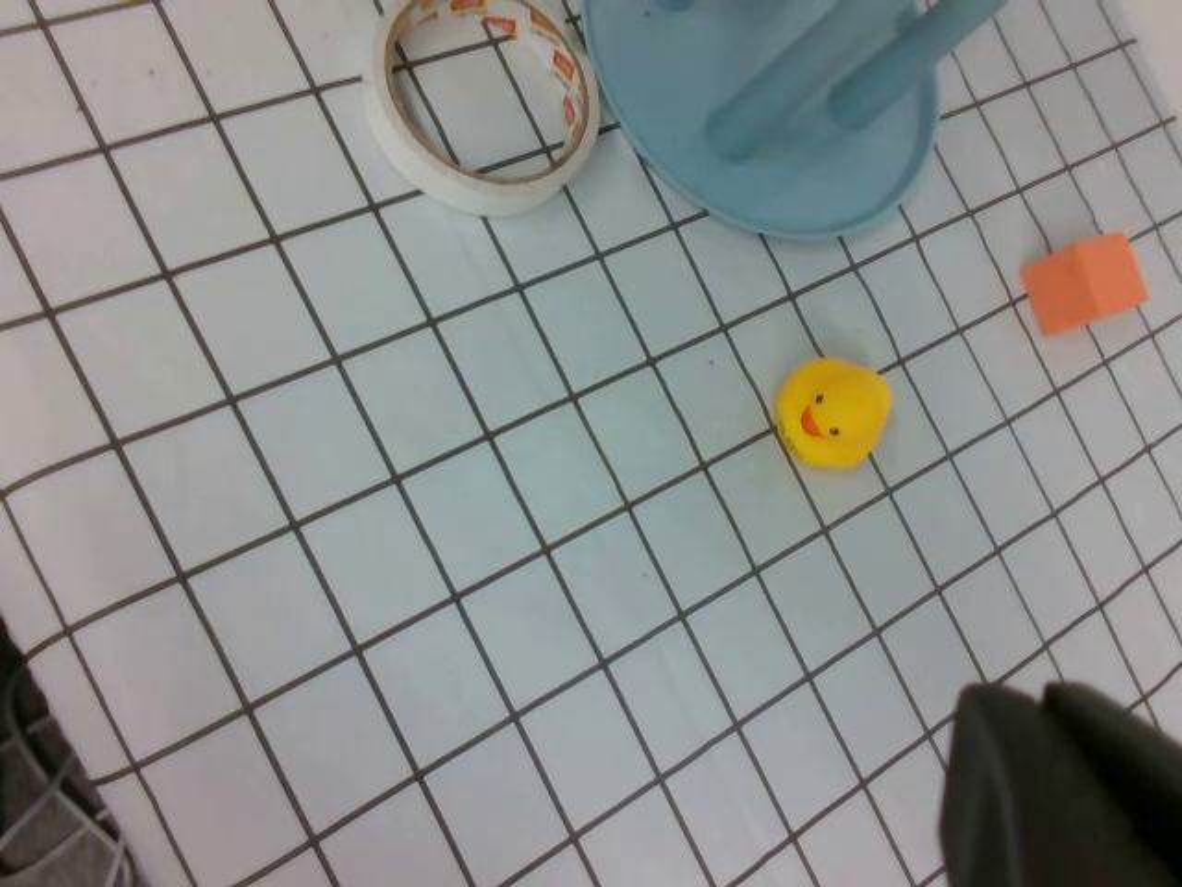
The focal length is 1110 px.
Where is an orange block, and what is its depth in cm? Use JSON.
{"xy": [1085, 283], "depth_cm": 52.9}
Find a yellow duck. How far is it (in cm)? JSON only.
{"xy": [830, 409], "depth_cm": 44.7}
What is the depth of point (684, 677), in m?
0.437
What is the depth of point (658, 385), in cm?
45.8
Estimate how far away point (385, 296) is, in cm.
41.6
